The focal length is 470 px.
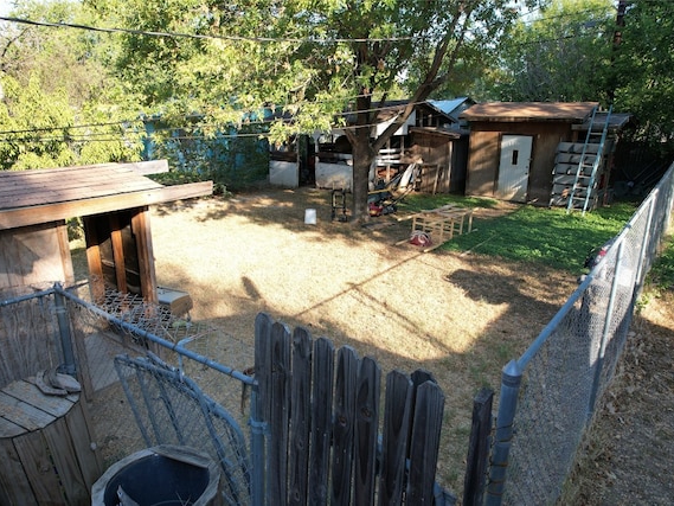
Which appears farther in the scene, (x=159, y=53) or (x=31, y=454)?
(x=159, y=53)

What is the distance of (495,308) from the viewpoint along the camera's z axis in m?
7.35

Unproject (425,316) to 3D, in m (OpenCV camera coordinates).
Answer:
(1.32, 0.95, 7.04)

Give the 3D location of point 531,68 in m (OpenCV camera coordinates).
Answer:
(8.86, -8.43, 21.72)

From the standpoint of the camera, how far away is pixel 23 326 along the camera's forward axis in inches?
155

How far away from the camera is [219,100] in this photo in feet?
30.5

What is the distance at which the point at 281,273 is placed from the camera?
9.05 m

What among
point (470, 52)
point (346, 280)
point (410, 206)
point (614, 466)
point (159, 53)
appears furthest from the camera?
point (410, 206)

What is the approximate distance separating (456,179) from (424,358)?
1379cm

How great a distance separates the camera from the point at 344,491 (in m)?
2.06

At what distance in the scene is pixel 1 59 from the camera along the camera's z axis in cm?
1789

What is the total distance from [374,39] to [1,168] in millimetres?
7992

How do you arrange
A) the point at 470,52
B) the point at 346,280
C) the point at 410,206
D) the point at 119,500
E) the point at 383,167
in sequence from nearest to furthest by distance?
1. the point at 119,500
2. the point at 346,280
3. the point at 470,52
4. the point at 410,206
5. the point at 383,167

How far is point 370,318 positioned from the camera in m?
7.00

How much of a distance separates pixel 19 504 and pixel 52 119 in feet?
28.9

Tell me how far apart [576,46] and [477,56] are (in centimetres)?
1141

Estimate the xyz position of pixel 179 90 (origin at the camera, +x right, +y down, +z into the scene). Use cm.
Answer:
(-329, -339, 984)

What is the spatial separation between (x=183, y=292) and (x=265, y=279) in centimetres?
181

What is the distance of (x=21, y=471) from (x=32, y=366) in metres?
1.46

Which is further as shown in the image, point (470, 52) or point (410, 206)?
point (410, 206)

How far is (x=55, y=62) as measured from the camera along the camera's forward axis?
18473 mm

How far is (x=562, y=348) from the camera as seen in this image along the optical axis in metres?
2.90

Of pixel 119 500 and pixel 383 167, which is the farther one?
pixel 383 167
